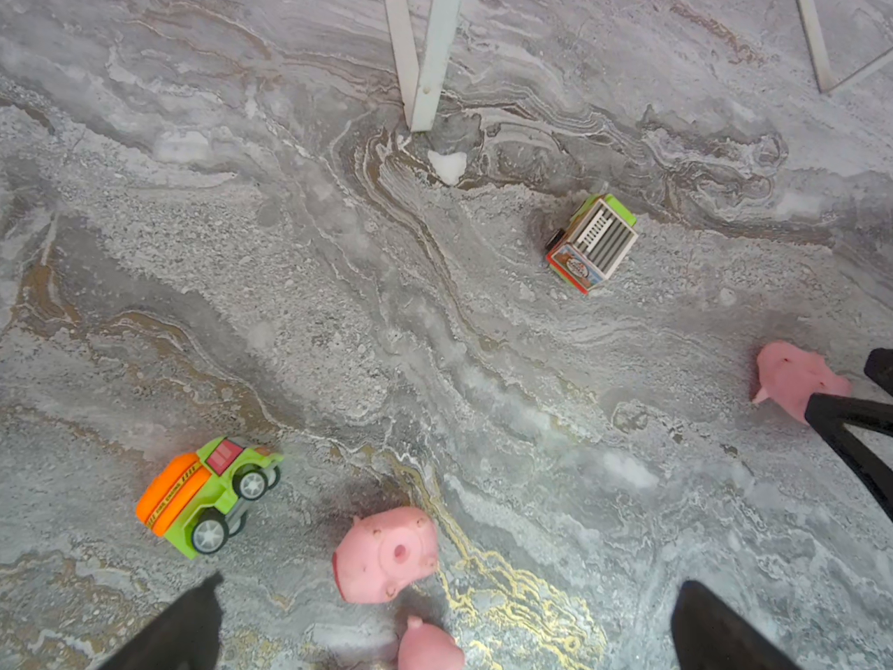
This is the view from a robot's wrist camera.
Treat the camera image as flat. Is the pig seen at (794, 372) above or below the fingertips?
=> above
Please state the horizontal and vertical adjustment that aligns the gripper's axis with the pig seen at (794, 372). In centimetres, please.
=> right: 18.6 cm, down: 4.0 cm
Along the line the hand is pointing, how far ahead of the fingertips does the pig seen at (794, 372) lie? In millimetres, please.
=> approx. 155 mm
